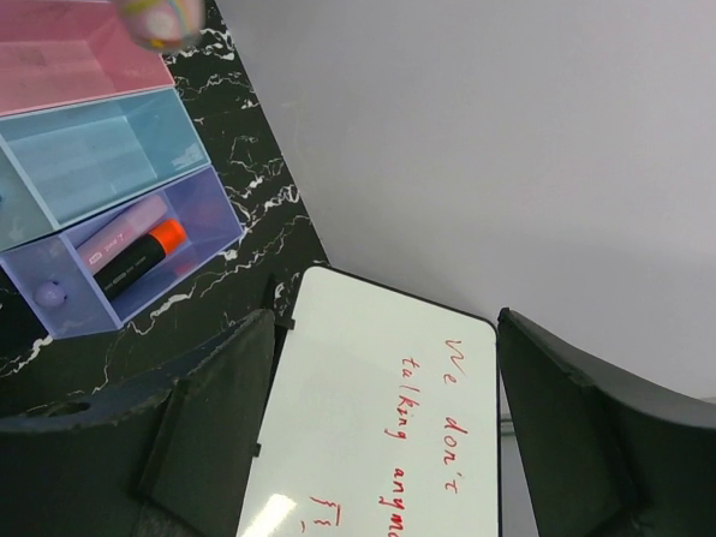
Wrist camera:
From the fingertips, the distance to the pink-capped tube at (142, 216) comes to 35.4 cm.
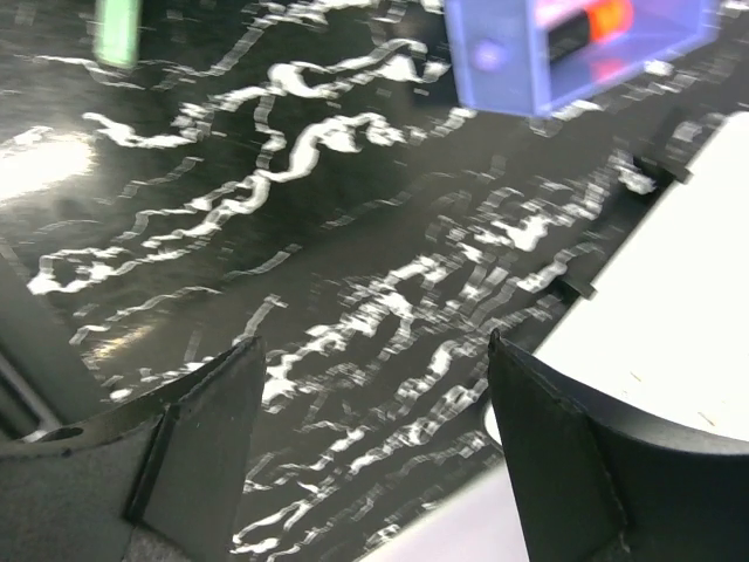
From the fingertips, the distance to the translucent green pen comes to 19.3 cm.
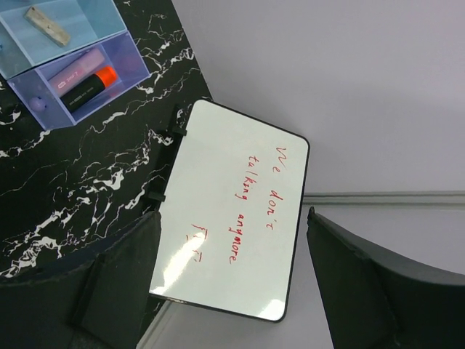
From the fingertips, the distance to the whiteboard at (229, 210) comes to 43.7 cm.
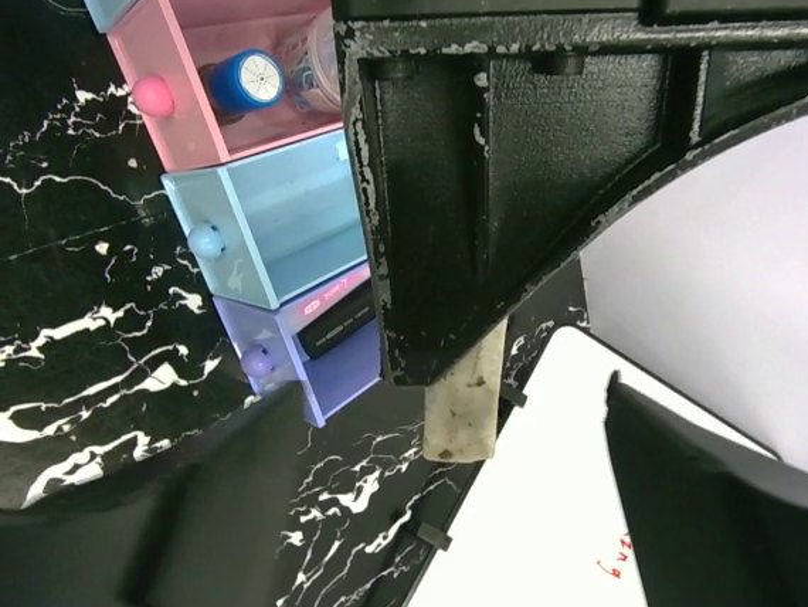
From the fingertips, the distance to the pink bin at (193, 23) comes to 27.4 cm.
